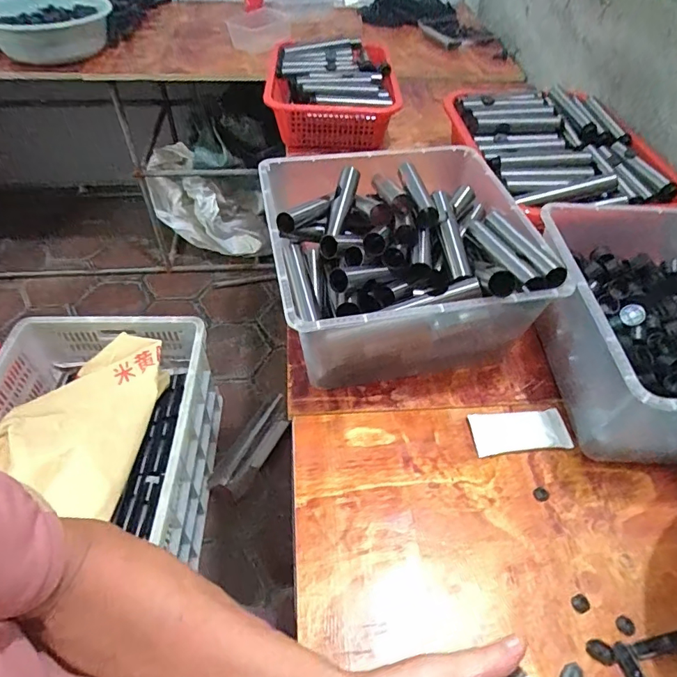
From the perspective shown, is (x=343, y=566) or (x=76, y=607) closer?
(x=76, y=607)

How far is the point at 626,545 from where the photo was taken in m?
0.456

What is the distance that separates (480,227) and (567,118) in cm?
36.1

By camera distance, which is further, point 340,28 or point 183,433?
point 340,28

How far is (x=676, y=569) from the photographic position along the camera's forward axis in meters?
0.443

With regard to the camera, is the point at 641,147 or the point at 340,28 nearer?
the point at 641,147

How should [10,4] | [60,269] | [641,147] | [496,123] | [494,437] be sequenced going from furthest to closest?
[60,269]
[10,4]
[641,147]
[496,123]
[494,437]

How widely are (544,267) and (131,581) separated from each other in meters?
0.464

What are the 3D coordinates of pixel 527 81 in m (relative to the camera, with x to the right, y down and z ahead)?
(0.462, -0.629, 1.161)

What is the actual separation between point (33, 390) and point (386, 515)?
1.049 m

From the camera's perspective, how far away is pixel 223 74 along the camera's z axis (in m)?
1.155

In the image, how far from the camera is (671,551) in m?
0.454

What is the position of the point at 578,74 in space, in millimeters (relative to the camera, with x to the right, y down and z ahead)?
(513, -565, 1015)

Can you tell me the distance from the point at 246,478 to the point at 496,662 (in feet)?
3.155

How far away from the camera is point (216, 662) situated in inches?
12.19

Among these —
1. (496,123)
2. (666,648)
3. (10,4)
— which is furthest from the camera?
(10,4)

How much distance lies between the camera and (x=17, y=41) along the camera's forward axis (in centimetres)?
106.6

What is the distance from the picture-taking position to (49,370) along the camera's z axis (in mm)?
1198

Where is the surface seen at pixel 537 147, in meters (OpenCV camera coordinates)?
(0.315, -0.303, 0.752)

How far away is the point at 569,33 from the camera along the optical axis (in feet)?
3.386

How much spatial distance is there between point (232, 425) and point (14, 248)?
1146 millimetres

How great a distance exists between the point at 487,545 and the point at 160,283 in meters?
1.465

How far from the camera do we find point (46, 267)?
1.615 metres
